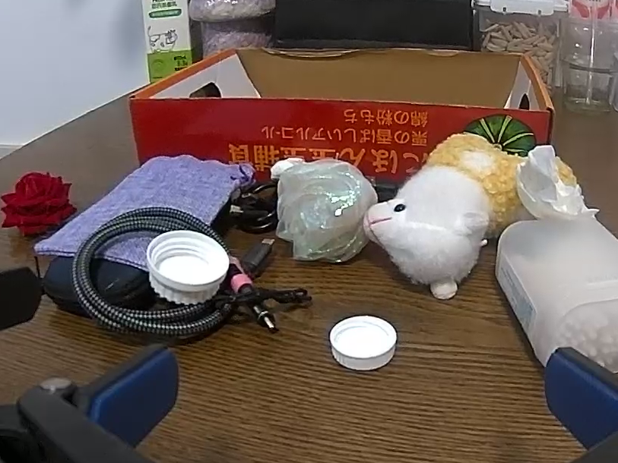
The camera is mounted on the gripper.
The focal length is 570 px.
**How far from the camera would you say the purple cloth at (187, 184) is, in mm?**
364mm

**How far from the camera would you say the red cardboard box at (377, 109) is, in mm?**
382mm

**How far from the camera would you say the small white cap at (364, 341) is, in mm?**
257mm

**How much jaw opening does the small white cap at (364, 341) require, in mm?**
30mm

